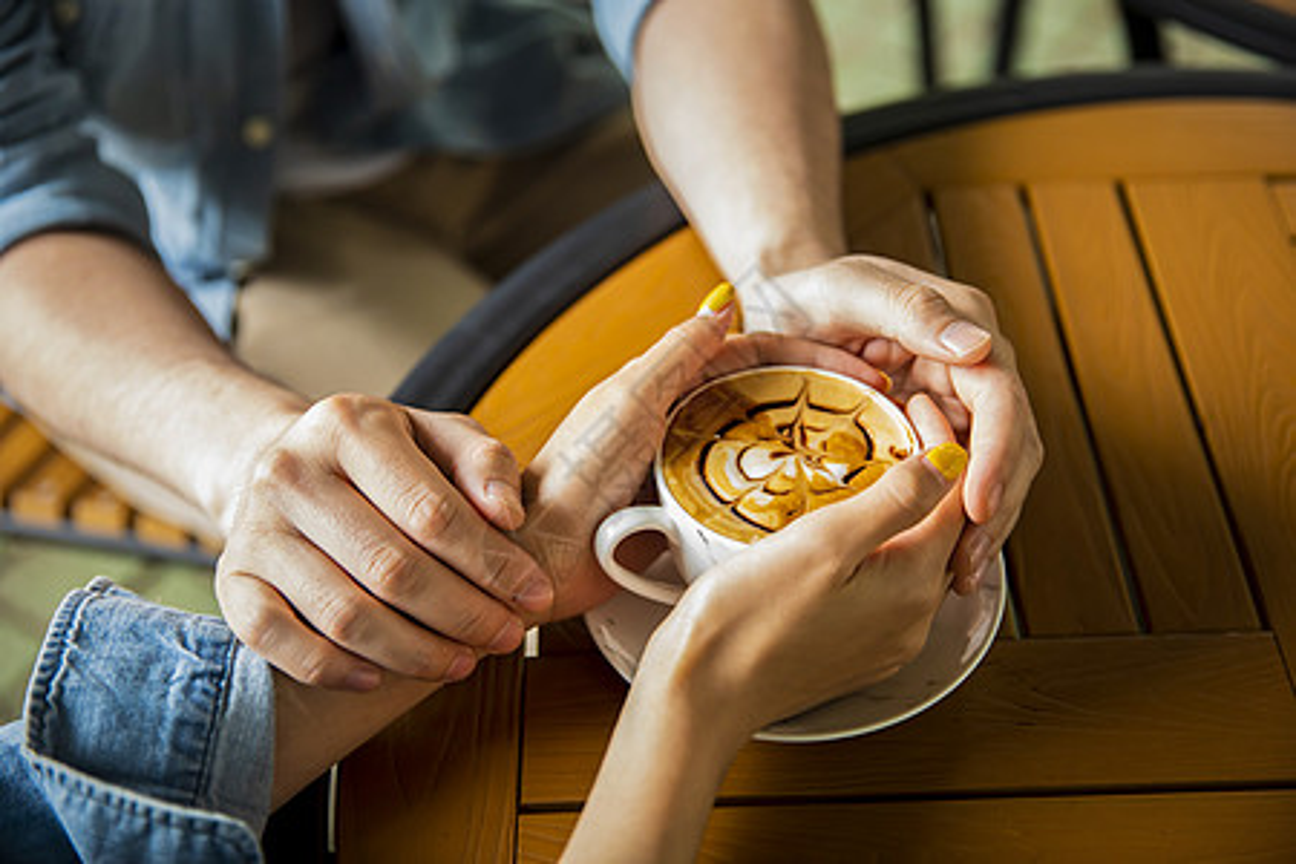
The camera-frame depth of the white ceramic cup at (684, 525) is sixty-four centimetres.
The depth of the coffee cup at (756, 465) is sixty-six centimetres.
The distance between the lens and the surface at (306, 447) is sixty-eight centimetres.
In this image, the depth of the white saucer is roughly sixty-five centimetres.
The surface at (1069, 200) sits eighty-three centimetres from the camera.
